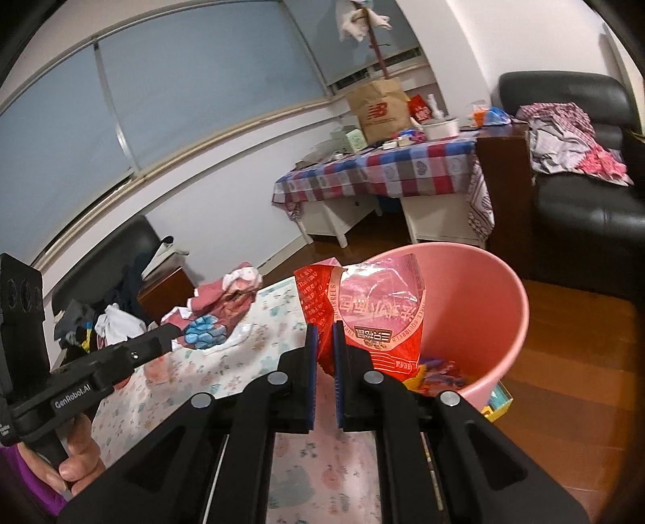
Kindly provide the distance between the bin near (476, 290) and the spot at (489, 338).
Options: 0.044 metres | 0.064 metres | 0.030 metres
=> 0.064 metres
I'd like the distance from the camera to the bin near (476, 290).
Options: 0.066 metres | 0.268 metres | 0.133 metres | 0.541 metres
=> 0.268 metres
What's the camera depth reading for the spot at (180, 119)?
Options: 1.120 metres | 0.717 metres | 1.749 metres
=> 1.120 metres
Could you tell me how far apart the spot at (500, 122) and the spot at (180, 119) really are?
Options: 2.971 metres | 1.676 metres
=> 1.676 metres
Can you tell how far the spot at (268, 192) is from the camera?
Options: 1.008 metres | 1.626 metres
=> 1.626 metres
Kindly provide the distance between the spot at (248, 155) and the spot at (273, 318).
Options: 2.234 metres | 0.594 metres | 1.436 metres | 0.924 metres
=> 1.436 metres
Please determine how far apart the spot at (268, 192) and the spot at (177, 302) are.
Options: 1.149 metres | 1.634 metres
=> 1.149 metres
